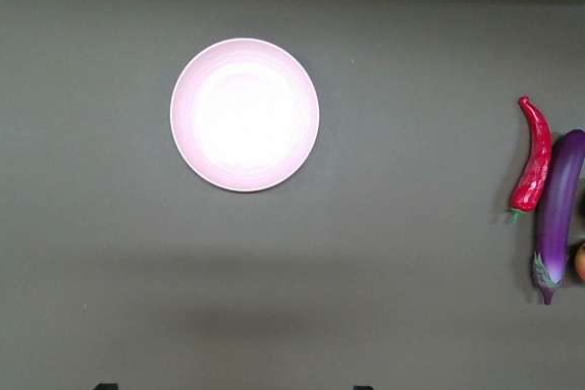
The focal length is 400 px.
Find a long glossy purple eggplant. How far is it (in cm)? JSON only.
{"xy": [556, 203], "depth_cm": 54.9}
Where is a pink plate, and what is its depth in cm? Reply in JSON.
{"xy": [244, 104], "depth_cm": 53.8}
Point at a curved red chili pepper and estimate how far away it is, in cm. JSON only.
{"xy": [529, 188], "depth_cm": 55.1}
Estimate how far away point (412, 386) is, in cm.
60.8
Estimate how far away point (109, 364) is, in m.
0.592
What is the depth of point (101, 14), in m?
0.523
